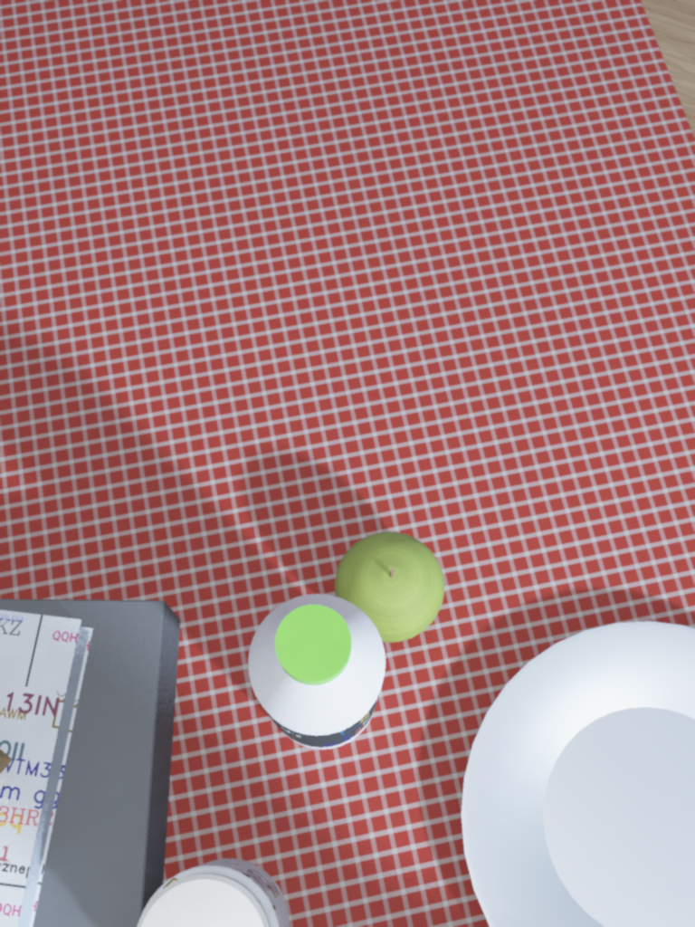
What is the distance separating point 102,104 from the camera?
26.77 inches

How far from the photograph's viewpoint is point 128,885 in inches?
18.36

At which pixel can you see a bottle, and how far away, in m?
(318,669), 0.386 m

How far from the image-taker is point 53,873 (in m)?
0.468

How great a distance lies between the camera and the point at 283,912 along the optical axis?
0.479m

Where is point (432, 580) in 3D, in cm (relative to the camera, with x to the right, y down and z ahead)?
(4.4, 6.2, 52.3)

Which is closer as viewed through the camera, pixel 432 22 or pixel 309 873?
pixel 309 873

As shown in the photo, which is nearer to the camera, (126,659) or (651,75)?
(126,659)

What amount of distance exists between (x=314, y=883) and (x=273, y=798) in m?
0.047

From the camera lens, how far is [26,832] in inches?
17.74

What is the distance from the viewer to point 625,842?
52.1 cm

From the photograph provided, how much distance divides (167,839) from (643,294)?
0.430 m

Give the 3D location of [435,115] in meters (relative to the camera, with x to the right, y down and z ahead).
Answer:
(0.060, -0.237, 0.678)

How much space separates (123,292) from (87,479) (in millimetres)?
125

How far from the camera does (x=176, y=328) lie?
624 mm

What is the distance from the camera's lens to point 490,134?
2.207 feet

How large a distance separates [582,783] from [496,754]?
0.163 ft

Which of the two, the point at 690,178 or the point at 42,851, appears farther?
the point at 690,178
